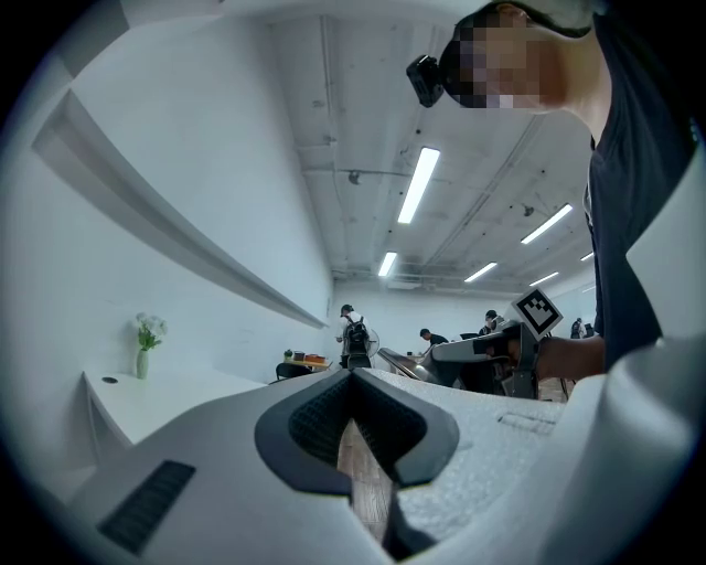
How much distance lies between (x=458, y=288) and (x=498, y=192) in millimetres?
3234

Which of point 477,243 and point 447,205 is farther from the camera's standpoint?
point 477,243

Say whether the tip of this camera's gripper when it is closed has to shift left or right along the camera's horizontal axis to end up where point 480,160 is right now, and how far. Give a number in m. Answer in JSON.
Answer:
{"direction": "right", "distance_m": 1.751}

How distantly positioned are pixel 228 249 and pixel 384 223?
278.5cm

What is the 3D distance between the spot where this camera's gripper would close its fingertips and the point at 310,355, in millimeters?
2434

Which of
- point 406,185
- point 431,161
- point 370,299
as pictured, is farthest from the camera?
point 370,299

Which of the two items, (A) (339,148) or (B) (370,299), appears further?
(B) (370,299)

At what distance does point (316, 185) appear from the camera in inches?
87.16

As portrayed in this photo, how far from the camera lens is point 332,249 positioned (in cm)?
378.1

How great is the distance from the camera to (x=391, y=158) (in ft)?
5.924

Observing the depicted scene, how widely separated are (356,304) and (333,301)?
2.221 feet

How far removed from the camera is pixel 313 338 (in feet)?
11.248

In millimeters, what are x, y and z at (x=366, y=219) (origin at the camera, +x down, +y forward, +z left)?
(-1238, 2987, -255)

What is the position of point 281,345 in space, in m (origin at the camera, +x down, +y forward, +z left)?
(0.785, 1.983, 0.917)

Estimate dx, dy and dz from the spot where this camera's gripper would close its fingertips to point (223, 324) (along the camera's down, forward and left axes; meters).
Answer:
(0.235, 0.903, 0.946)

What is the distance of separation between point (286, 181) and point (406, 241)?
286.4 centimetres

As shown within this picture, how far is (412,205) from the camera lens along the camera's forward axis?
2115 millimetres

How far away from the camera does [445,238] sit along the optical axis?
3486 millimetres

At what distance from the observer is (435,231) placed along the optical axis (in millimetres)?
3268

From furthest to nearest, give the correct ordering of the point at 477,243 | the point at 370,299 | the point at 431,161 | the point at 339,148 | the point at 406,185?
the point at 370,299, the point at 477,243, the point at 406,185, the point at 339,148, the point at 431,161

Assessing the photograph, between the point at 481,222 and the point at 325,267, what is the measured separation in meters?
3.560

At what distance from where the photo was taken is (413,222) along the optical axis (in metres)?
3.086

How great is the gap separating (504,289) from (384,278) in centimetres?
448.9

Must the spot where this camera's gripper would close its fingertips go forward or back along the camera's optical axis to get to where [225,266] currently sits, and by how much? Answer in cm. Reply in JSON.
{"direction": "forward", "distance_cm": 92.9}

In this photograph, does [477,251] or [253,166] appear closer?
[253,166]

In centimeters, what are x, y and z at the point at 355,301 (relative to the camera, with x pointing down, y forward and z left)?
(48.8, 482.7, -7.6)

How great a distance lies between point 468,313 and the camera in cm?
478.4
